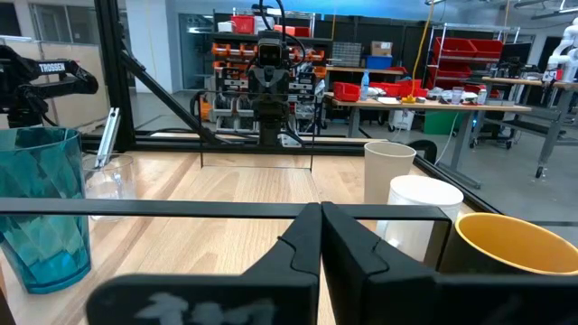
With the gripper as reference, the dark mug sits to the right.
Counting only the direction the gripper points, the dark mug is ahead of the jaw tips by 12.8 cm.
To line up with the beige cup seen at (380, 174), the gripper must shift right.
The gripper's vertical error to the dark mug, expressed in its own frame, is 10.7 cm down.
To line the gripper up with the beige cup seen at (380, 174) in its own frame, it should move 13.2 cm right and 12.3 cm down.
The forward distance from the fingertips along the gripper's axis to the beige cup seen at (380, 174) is 33.3 cm.
